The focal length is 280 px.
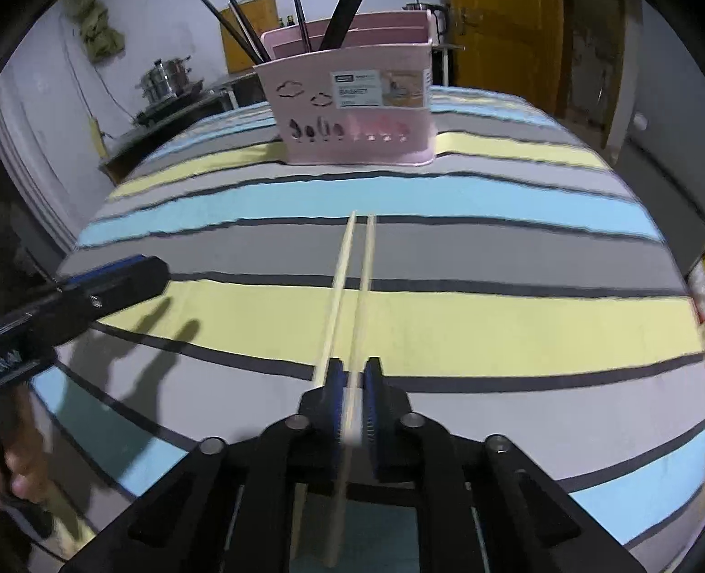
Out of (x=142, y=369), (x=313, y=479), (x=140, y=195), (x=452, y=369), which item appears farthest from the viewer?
(x=140, y=195)

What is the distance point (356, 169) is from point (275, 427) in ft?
0.669

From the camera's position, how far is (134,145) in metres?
0.968

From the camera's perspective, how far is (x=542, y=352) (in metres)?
0.111

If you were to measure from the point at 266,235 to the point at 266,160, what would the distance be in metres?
0.129

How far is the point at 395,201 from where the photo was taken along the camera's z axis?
0.186m

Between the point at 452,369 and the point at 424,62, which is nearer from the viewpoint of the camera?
the point at 452,369

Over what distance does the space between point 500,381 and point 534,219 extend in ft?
0.392

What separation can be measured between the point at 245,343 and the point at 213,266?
7.1 cm

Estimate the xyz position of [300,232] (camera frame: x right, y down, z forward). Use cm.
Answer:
(-3.5, -3.6, 18.2)

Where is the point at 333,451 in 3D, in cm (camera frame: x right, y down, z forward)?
(-0.5, 4.6, 6.8)

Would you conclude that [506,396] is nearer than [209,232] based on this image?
Yes

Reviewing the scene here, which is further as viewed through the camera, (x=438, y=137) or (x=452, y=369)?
(x=438, y=137)

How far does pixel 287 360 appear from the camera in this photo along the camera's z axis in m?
0.130

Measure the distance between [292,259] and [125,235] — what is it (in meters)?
0.237

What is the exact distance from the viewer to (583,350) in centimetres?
10.5

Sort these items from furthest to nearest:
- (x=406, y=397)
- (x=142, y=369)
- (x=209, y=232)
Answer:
(x=209, y=232) > (x=142, y=369) > (x=406, y=397)

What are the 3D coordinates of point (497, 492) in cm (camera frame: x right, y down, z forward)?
(3.6, 5.0, 4.8)

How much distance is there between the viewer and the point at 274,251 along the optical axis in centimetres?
17.5

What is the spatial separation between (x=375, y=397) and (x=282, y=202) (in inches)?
6.55

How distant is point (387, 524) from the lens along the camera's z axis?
80mm

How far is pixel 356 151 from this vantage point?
22.8cm

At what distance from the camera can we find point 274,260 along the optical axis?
0.170 metres
